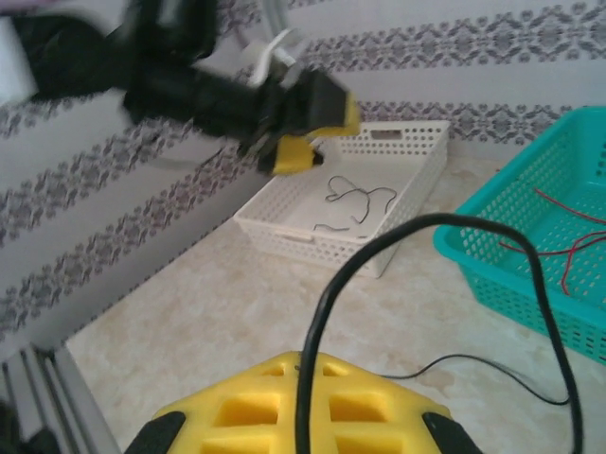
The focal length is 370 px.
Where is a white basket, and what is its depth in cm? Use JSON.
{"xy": [396, 155], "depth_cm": 73.7}
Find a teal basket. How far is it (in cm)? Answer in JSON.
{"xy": [562, 165], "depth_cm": 50.8}
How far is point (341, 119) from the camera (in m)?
0.32
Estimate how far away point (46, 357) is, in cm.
63.2
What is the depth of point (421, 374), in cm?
39.4
